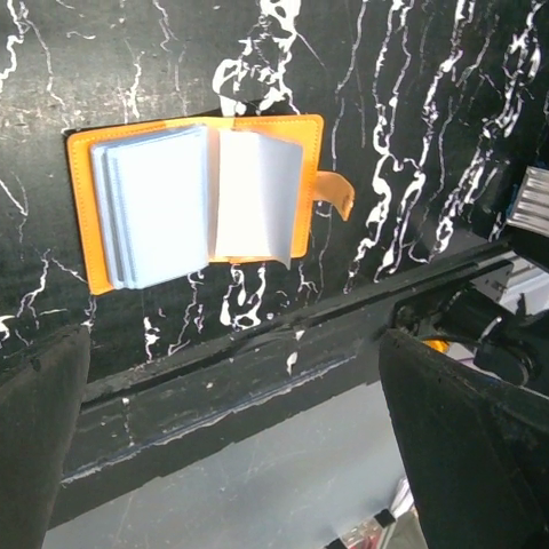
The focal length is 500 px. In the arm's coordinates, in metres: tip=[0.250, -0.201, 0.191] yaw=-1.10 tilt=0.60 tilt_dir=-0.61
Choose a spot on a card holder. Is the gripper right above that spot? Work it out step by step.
Card holder: at (324, 185)
Spot straight below the gripper: (74, 159)
Error right in the image ≈ 0.162 m
Error up in the image ≈ -0.044 m
Image right, in the arm's axes = (cos(yaw), sin(yaw)) = (cos(-1.10), sin(-1.10)) = (0.454, -0.891)
Image up, in the arm's axes = (-sin(yaw), cos(yaw)) = (0.891, 0.454)
Move = error right × image right + error up × image up = 0.162 × (0.454, -0.891) + (-0.044) × (0.891, 0.454) = (0.034, -0.164) m
Target = tip + move = (0.250, -0.201) + (0.034, -0.164) = (0.284, -0.365) m
Length of the move = √(0.034² + (-0.164)²) = 0.167 m
Lined up (within 0.02 m)? 0.167 ≥ 0.02, so no
